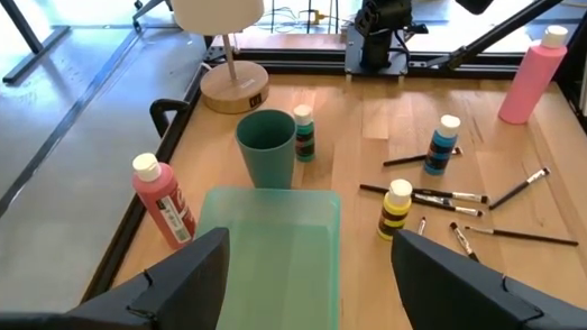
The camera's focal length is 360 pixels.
How far from the camera would you say point x=506, y=162 is?
A: 0.35 m B: 0.12 m C: 0.21 m D: 0.61 m
D
How far are point x=115, y=184 and point x=558, y=188 from each other?
A: 0.87 m B: 3.46 m C: 0.44 m D: 1.74 m
D
What's the range from the camera to point x=497, y=115?
A: 0.37 m B: 2.37 m C: 1.27 m D: 0.69 m
D
Which is farther away in this picture, point x=558, y=188 or point x=115, y=184?
A: point x=558, y=188 B: point x=115, y=184
B
Based on this photo, what's the distance between point x=148, y=45 and point x=506, y=162?
A: 4.24 m B: 1.66 m C: 2.65 m D: 1.04 m
C
Ranking point x=63, y=176 and point x=74, y=2 by distance from the camera, which comes out farther?
A: point x=63, y=176 B: point x=74, y=2
B
Point x=148, y=45 is less than 2 m from camera, true?
A: Yes B: No
B
